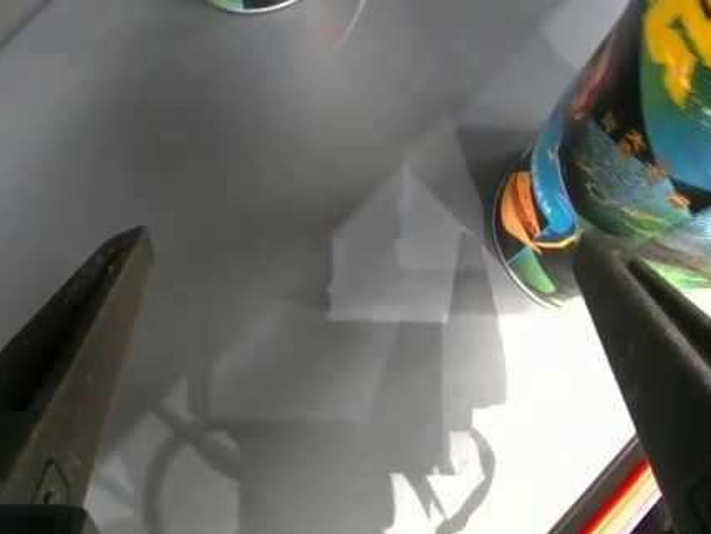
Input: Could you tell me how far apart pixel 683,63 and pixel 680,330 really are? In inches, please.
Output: ~1.8 in
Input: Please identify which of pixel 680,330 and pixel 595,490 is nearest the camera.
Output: Pixel 680,330
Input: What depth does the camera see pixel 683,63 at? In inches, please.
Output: ~3.3 in
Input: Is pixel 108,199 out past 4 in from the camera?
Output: Yes
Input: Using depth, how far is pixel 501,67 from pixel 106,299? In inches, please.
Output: ~6.3 in
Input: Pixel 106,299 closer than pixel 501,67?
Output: Yes
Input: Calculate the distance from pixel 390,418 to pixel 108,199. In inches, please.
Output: ~5.1 in
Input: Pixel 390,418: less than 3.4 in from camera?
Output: No
